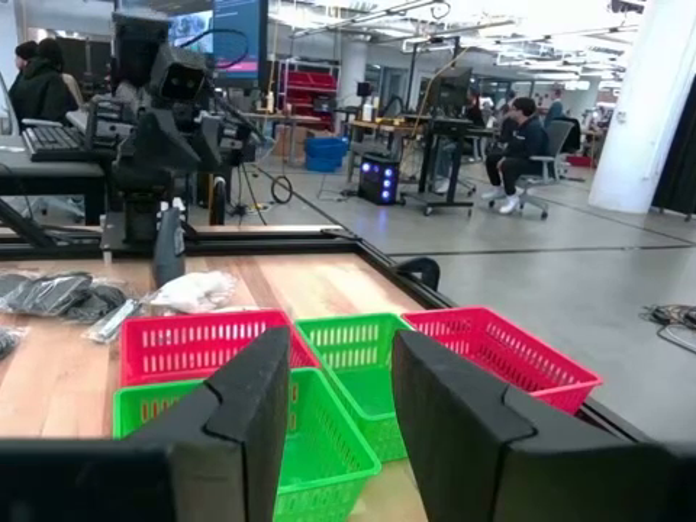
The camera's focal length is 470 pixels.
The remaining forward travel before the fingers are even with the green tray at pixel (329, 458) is seventeen centimetres.
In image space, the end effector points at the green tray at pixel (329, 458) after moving down.
